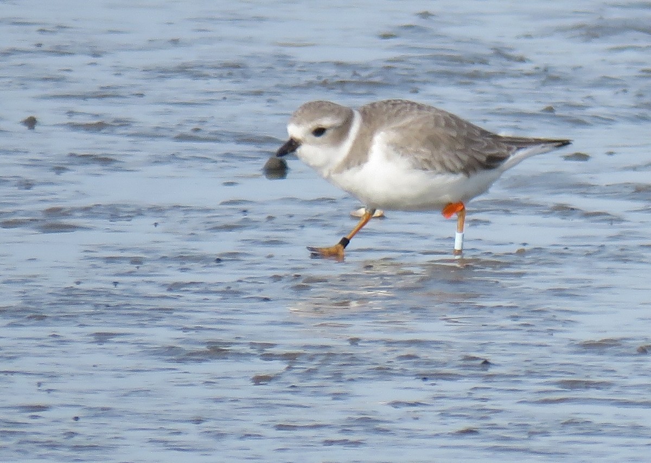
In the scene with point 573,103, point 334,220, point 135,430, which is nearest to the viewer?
point 135,430

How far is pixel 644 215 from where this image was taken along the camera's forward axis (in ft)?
29.0

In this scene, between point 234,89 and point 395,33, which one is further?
point 395,33

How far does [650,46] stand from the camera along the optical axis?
1482 centimetres

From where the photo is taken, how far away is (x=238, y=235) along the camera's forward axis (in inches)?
327

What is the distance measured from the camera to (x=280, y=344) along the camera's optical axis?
6211mm

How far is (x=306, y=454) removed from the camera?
16.3ft

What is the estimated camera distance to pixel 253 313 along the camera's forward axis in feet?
22.0

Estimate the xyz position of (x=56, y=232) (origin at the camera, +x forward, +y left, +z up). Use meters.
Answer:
(8.16, 1.45, 0.00)

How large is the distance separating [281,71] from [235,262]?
548 centimetres

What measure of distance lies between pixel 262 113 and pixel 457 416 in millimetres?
6442

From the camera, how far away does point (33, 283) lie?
23.1ft

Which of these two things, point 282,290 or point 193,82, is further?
point 193,82

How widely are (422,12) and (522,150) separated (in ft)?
24.4

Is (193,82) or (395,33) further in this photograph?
(395,33)

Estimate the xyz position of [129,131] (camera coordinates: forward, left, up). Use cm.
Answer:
(1067, 138, 71)

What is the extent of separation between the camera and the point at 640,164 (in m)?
10.1

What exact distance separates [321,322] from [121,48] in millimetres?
7755

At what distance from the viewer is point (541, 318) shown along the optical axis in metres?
6.73

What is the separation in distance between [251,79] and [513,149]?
4.43 meters

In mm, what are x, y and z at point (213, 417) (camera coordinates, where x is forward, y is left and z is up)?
(5285, 391, -651)

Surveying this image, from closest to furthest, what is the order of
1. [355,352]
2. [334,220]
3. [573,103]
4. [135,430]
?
[135,430], [355,352], [334,220], [573,103]

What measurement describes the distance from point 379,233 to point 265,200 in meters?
0.84
